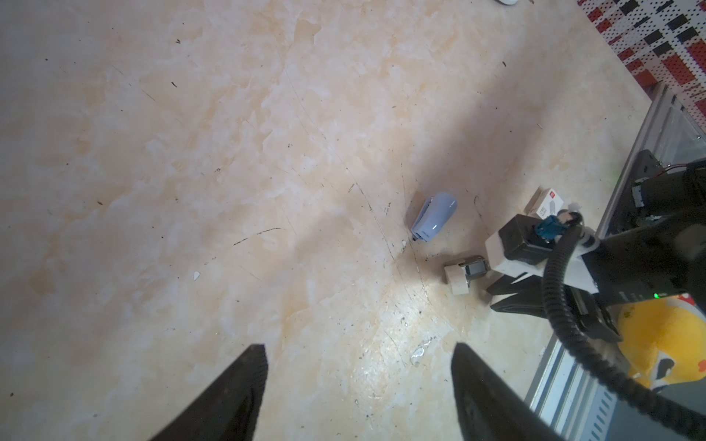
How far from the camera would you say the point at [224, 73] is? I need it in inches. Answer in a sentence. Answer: The point at [224, 73] has a depth from the camera of 10.9 inches.
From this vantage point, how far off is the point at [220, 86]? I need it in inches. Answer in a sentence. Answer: The point at [220, 86] appears at a camera distance of 10.7 inches.
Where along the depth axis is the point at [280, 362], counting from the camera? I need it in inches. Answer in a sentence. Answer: The image puts the point at [280, 362] at a depth of 9.7 inches.
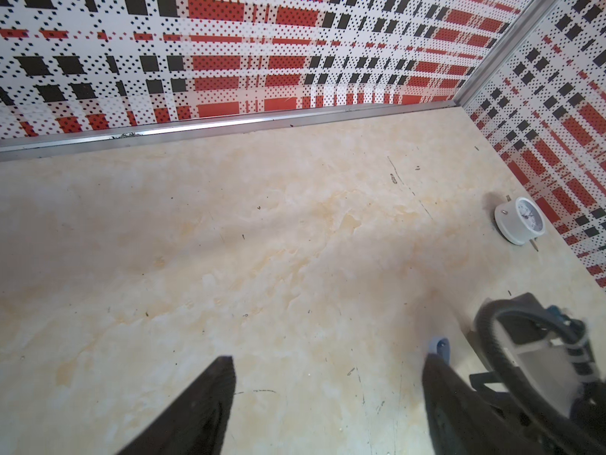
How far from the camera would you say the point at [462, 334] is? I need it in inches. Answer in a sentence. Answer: The point at [462, 334] has a depth from the camera of 14.6 inches.
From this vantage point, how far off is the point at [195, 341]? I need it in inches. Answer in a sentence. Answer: The point at [195, 341] appears at a camera distance of 11.5 inches.
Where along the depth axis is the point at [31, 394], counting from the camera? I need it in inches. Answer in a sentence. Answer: The image puts the point at [31, 394] at a depth of 9.8 inches.
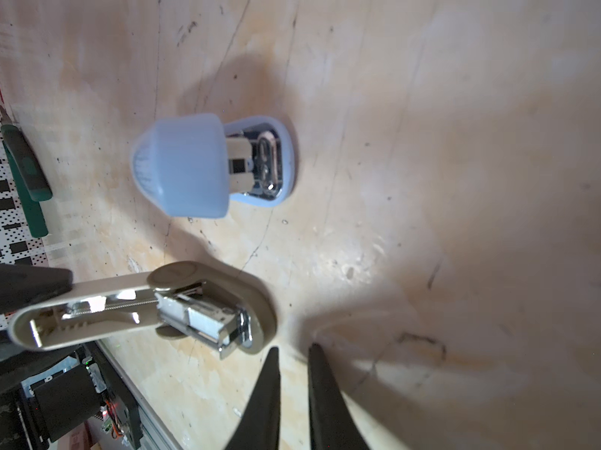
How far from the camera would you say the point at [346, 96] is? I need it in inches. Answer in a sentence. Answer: The point at [346, 96] has a depth from the camera of 2.7 inches.
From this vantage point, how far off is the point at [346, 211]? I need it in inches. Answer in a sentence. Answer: The point at [346, 211] appears at a camera distance of 3.0 inches.
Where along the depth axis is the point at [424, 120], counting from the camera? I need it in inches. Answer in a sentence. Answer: The image puts the point at [424, 120] at a depth of 2.3 inches.
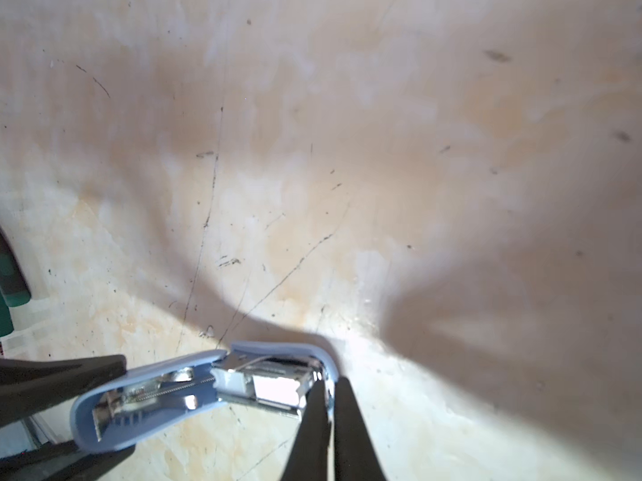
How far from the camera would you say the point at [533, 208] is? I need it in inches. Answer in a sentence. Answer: The point at [533, 208] has a depth from the camera of 3.1 inches.
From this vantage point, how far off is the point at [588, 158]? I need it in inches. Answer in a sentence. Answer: The point at [588, 158] appears at a camera distance of 2.8 inches.
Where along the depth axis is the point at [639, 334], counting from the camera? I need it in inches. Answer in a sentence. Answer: The image puts the point at [639, 334] at a depth of 2.9 inches.
